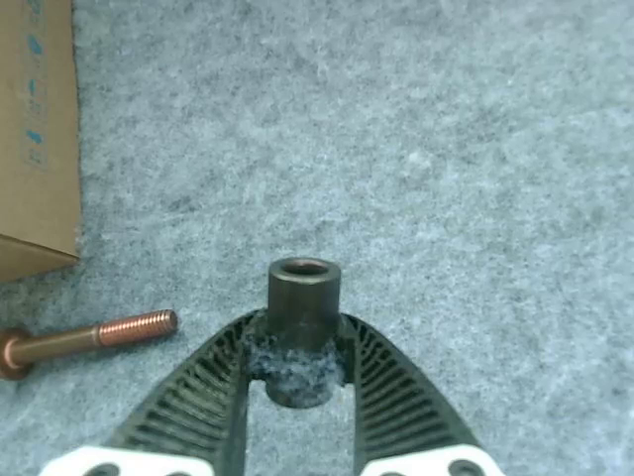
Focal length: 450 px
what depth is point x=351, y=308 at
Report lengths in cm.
16.0
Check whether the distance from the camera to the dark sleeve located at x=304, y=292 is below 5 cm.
No
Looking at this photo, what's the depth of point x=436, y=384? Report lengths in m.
0.149
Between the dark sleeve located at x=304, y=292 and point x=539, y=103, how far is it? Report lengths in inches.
4.8
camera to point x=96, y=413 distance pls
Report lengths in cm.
17.0
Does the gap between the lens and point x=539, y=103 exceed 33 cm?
No
